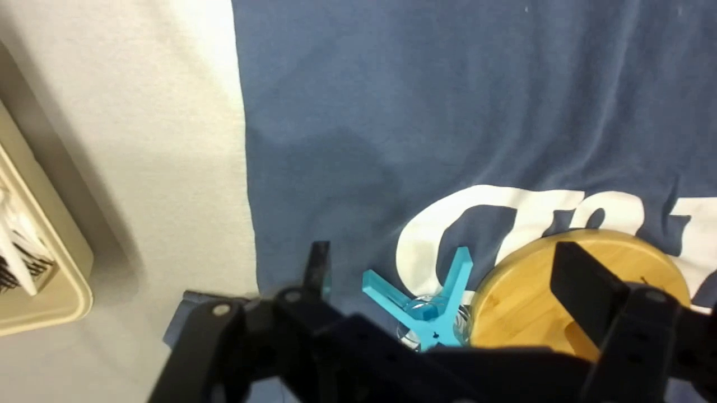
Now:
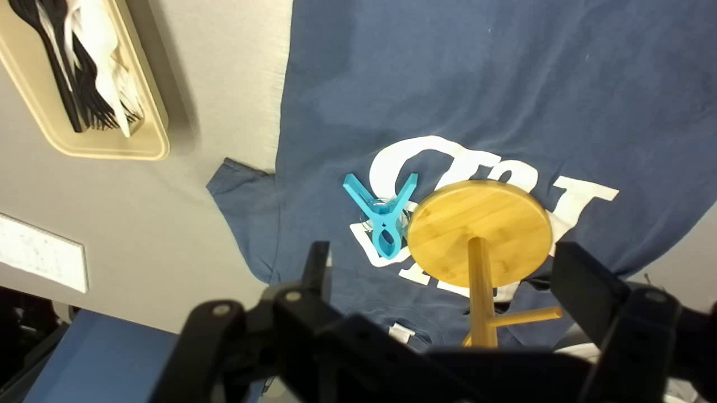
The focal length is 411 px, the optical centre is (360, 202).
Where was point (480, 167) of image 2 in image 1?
[557, 213]
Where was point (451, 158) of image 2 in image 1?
[512, 210]
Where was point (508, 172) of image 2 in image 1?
[599, 212]
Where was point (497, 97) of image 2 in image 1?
[557, 105]
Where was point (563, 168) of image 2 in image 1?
[680, 186]
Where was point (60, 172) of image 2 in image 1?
out of view
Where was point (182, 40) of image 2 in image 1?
[91, 136]
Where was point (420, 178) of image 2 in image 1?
[473, 252]
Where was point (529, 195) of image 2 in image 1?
[637, 238]
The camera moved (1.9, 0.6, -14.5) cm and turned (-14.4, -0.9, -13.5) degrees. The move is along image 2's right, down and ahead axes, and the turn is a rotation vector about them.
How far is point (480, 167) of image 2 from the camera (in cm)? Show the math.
Same point in image 1: (557, 213)
Lens distortion: small
Without the rotation = (557, 213) rotated by (14.4, 0.9, 13.5) degrees = (571, 157)
Shift in x = 571 - 480 = 91 px
Pixels from centre = 571 - 360 = 211 px
Depth = (focal length * move right - pixels from centre * move ahead) / shift = (411 * 1.9 - 211 * (-14.5)) / 91 = (780.9 - (-3059.5)) / 91 = 3840.4 / 91 = 42.2 cm
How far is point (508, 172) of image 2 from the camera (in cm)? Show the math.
Same point in image 1: (599, 212)
Lens distortion: small
Without the rotation = (599, 212) rotated by (14.4, 0.9, 13.5) degrees = (613, 166)
Shift in x = 613 - 508 = 105 px
Pixels from centre = 613 - 360 = 253 px
Depth = (focal length * move right - pixels from centre * move ahead) / shift = (411 * 1.9 - 253 * (-14.5)) / 105 = (780.9 - (-3668.5)) / 105 = 4449.4 / 105 = 42.4 cm
